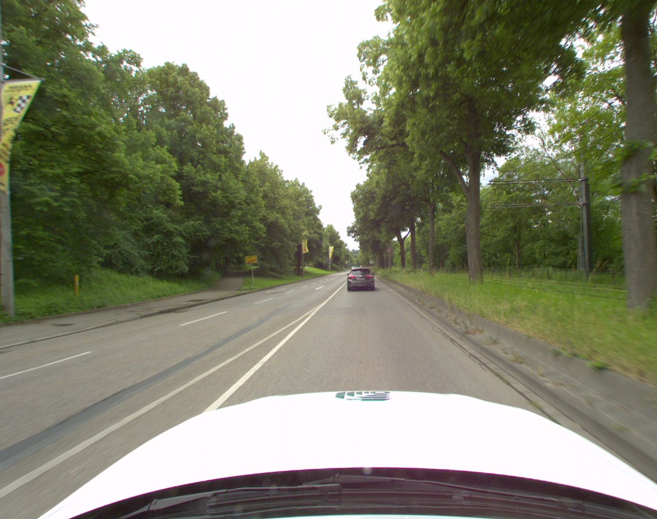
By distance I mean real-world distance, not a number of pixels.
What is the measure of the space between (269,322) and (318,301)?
591cm

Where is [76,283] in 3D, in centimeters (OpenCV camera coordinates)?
(-1222, 120, 1763)

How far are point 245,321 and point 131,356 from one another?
3625mm

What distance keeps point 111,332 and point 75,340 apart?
3.19ft

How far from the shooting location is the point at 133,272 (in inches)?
895

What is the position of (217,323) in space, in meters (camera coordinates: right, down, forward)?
(-3.06, 1.80, 9.70)

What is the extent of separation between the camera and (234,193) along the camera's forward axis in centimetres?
2737

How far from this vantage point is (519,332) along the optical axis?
5.08m

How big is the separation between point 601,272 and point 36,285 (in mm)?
34559

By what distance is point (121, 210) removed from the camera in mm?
16650

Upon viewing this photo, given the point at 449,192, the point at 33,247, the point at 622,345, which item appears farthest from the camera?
the point at 449,192

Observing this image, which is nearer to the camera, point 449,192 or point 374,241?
point 449,192

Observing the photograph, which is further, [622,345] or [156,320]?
[156,320]

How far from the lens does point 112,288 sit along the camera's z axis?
18.6m

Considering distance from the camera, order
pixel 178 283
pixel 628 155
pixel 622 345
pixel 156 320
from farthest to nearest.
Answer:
pixel 178 283, pixel 156 320, pixel 628 155, pixel 622 345

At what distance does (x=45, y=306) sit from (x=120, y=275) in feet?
32.4

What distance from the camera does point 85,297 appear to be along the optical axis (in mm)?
15442

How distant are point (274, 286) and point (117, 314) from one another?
60.4ft

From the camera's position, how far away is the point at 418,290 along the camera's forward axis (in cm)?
1453

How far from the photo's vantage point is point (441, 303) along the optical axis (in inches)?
396

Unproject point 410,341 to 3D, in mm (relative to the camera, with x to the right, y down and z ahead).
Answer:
(1693, 1643, 6645)

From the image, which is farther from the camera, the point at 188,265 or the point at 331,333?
the point at 188,265

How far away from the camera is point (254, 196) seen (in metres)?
31.8
